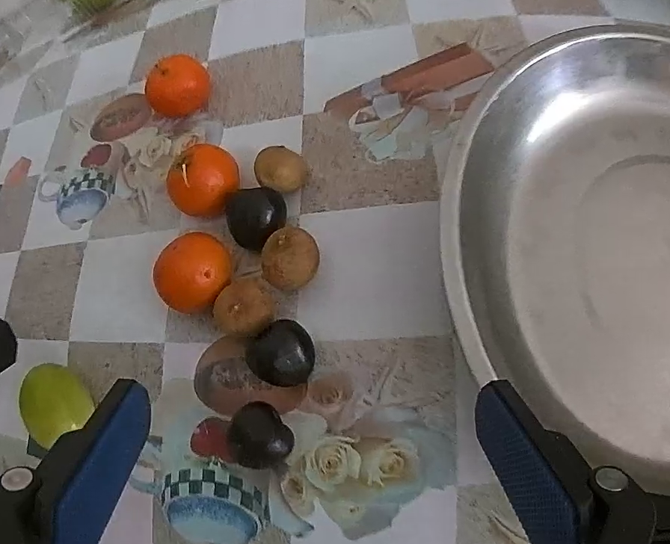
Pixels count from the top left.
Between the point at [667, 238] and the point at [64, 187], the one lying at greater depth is the point at [64, 187].
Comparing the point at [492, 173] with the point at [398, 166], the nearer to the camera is the point at [492, 173].
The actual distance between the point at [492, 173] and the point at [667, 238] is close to 91 millimeters.
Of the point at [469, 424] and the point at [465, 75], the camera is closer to the point at [469, 424].
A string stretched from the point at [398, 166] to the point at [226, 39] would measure 157 millimeters.
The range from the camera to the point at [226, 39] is 270 millimeters.
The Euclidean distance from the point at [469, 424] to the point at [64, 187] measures 274 millimeters.
